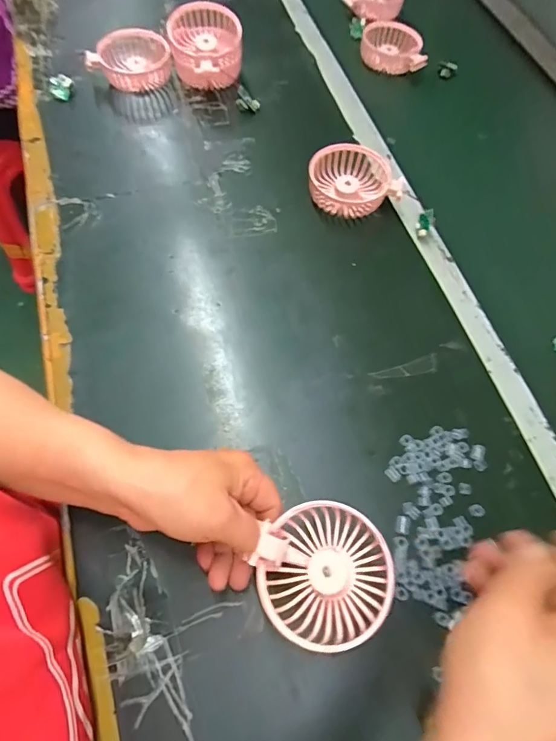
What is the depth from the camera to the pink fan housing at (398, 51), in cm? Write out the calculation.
Edge pixels: (360, 56), (427, 56)
True span across the view ≈ 10.3 cm
Span in pixels = 427 − 360 = 67 px
Focal length ≈ 420 px
Distance from the camera = focal length × true span / span in pixels = 420 × 10.3 / 67 = 64.6 cm
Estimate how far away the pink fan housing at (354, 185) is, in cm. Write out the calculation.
Edge pixels: (308, 182), (401, 182)
True span across the view ≈ 10.8 cm
Span in pixels = 401 − 308 = 93 px
Distance from the camera = focal length × true span / span in pixels = 420 × 10.8 / 93 = 48.8 cm
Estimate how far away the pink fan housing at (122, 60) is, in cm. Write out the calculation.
Edge pixels: (84, 61), (172, 61)
True span across the view ≈ 11.9 cm
Span in pixels = 172 − 84 = 88 px
Distance from the camera = focal length × true span / span in pixels = 420 × 11.9 / 88 = 56.8 cm
